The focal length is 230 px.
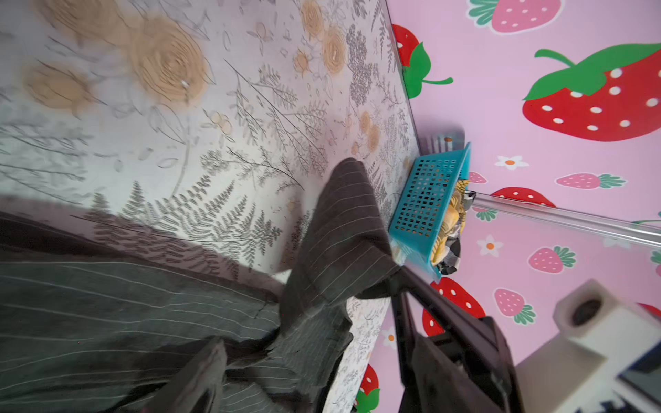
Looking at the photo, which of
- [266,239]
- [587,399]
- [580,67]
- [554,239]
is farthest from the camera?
[554,239]

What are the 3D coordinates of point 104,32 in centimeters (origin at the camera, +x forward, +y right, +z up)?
(11.9, -11.2, 8.9)

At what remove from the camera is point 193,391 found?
70 millimetres

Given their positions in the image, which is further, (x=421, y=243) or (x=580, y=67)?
(x=421, y=243)

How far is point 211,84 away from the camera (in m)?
0.165

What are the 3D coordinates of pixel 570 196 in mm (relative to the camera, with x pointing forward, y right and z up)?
(555, 600, 48)

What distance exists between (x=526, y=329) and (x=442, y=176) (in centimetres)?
46.2

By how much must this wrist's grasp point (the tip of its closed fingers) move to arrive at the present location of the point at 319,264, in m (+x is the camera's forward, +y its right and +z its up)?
(0.102, -0.001, 0.013)

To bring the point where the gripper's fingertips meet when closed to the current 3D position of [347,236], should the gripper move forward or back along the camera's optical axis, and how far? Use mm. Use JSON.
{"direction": "forward", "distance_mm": 99}

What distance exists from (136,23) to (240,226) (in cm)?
14.2

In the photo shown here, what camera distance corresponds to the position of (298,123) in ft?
0.782

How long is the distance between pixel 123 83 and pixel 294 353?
33.8 cm

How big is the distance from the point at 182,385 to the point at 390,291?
5.81 inches

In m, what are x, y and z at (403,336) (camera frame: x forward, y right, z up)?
(0.176, 0.063, -0.085)

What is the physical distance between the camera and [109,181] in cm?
13.6

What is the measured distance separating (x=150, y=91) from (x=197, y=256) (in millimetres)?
114

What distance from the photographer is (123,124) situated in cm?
13.4

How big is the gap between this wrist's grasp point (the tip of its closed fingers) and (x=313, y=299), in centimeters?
10.3

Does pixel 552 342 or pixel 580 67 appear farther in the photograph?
pixel 580 67

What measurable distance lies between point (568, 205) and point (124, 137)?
0.882 metres

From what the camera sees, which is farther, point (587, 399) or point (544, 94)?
point (544, 94)

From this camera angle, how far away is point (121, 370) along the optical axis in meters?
0.160

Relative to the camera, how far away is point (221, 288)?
186 mm

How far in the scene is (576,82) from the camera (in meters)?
0.330

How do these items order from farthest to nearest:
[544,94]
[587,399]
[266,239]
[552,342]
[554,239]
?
[554,239] > [544,94] > [266,239] > [552,342] > [587,399]

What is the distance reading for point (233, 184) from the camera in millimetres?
198

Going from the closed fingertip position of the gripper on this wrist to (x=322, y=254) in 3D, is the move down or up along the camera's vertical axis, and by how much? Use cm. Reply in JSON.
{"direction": "up", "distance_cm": 2.1}
